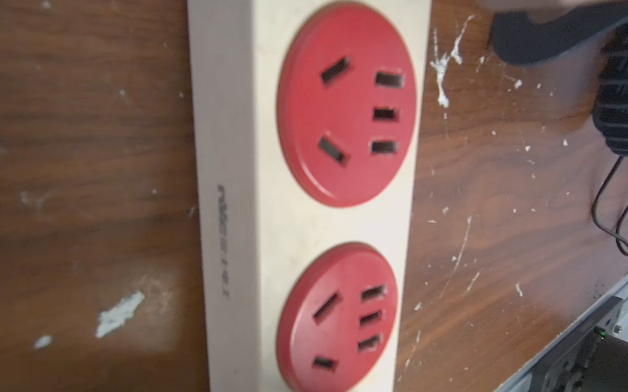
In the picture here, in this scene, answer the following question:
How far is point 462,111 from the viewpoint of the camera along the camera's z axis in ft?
0.537

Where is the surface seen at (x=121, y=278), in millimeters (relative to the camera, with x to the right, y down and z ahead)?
(-49, 20, 86)

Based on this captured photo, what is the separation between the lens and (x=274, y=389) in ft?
0.242

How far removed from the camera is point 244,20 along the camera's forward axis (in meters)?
0.064

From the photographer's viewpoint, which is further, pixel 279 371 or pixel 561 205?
pixel 561 205

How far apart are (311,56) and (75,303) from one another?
0.075 metres

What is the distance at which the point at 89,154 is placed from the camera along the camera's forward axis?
0.258 feet

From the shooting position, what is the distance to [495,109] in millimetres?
181

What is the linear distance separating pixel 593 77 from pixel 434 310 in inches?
7.11

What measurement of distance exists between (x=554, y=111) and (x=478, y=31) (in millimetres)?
98

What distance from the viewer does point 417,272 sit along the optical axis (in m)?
0.165

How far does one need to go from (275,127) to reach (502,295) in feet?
0.715

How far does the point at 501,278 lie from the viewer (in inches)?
8.82

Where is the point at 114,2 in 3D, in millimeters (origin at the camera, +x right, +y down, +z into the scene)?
(-44, -39, 78)

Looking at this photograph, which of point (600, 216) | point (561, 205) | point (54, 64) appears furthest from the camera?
point (600, 216)

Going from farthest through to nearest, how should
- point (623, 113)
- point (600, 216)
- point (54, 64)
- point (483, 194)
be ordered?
point (600, 216) > point (623, 113) > point (483, 194) > point (54, 64)

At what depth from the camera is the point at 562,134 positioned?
0.778 ft

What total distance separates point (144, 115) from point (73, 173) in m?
0.020

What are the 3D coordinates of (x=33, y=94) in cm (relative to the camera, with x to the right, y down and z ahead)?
(-5.8, -1.9, 7.1)

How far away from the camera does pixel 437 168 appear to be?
0.524 ft

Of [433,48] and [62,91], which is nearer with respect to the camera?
[62,91]

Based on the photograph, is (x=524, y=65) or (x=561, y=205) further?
(x=561, y=205)
